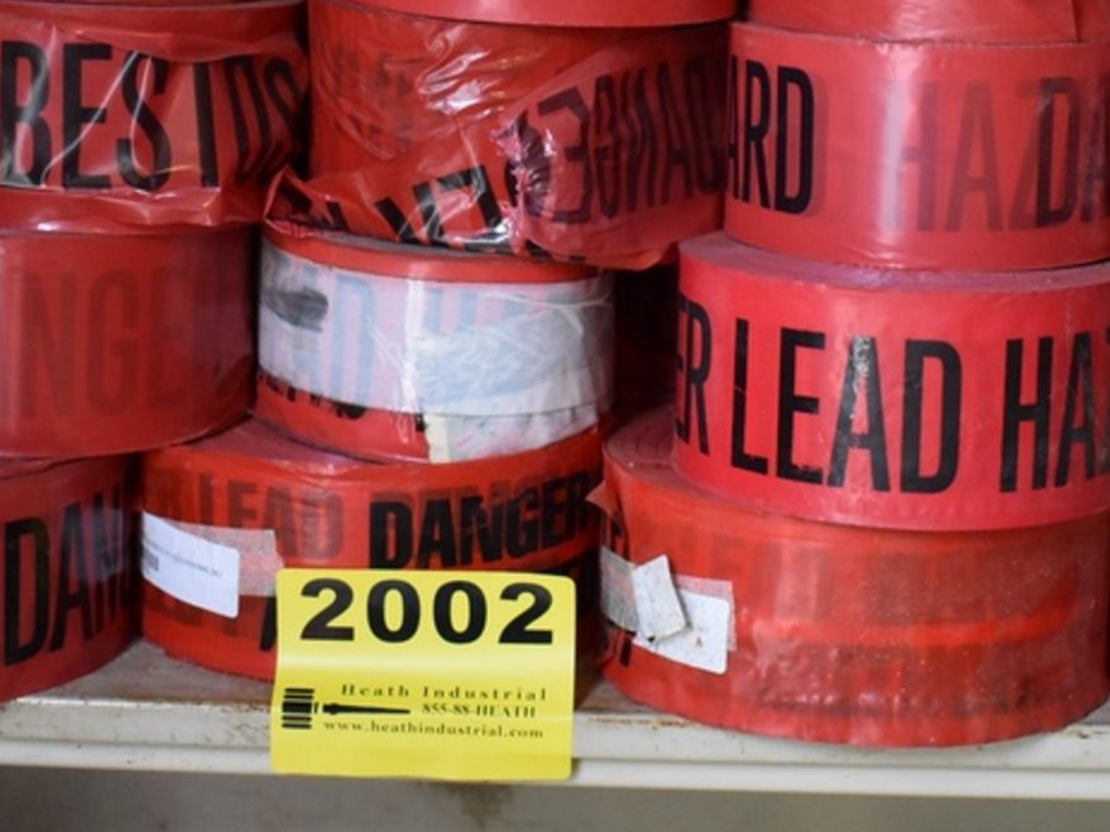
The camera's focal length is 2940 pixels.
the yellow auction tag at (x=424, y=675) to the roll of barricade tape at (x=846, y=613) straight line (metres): 0.13
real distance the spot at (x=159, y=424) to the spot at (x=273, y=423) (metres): 0.04
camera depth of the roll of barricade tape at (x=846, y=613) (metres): 0.90
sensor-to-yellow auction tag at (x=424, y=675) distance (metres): 0.92
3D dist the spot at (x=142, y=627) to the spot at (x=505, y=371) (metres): 0.15
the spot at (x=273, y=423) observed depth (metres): 0.97
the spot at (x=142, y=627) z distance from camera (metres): 0.97
